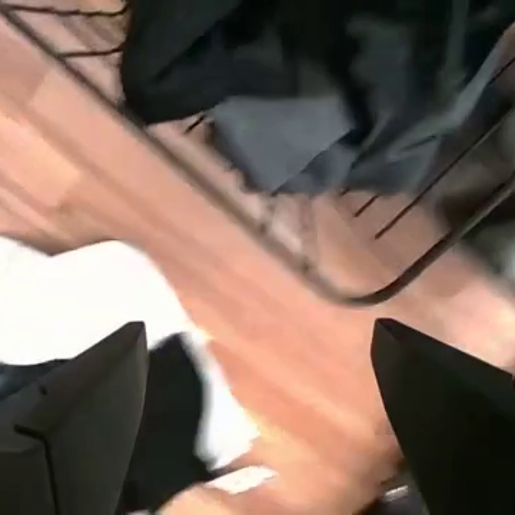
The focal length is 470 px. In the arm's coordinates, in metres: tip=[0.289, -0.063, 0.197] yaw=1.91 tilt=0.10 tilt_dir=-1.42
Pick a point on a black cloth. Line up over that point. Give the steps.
Black cloth: at (168, 431)
Where the gripper would land: (271, 180)
Offset right in the image ≈ -0.069 m
Offset up in the image ≈ -0.184 m
Image right, in the arm's axes = (cos(yaw), sin(yaw)) = (cos(1.91), sin(1.91)) = (-0.333, 0.943)
Image up, in the arm's axes = (-sin(yaw), cos(yaw)) = (-0.943, -0.333)
Move = offset right × image right + offset up × image up = -0.069 × (-0.333, 0.943) + (-0.184) × (-0.943, -0.333) = (0.196, -0.004) m
New position = tip + move = (0.289, -0.063) + (0.196, -0.004) = (0.485, -0.067) m
Distance to move = √(0.196² + (-0.004)²) = 0.196 m
Lined up to begin with (within 0.02 m)? 0.196 ≥ 0.02, so no
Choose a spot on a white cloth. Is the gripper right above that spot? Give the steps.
White cloth: at (25, 306)
Where the gripper would land: (271, 180)
Offset right in the image ≈ -0.163 m
Offset up in the image ≈ -0.083 m
Image right, in the arm's axes = (cos(yaw), sin(yaw)) = (cos(1.91), sin(1.91)) = (-0.333, 0.943)
Image up, in the arm's axes = (-sin(yaw), cos(yaw)) = (-0.943, -0.333)
Move = offset right × image right + offset up × image up = -0.163 × (-0.333, 0.943) + (-0.083) × (-0.943, -0.333) = (0.133, -0.126) m
New position = tip + move = (0.289, -0.063) + (0.133, -0.126) = (0.422, -0.189) m
Distance to move = √(0.133² + (-0.126)²) = 0.183 m
Lined up (within 0.02 m)? 0.183 ≥ 0.02, so no
